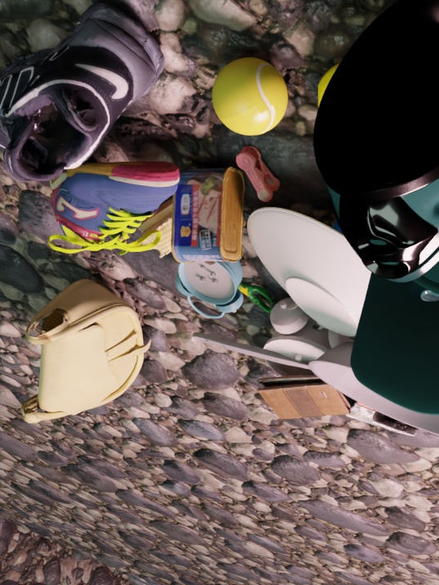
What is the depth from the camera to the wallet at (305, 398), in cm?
97.0
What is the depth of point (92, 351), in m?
0.987
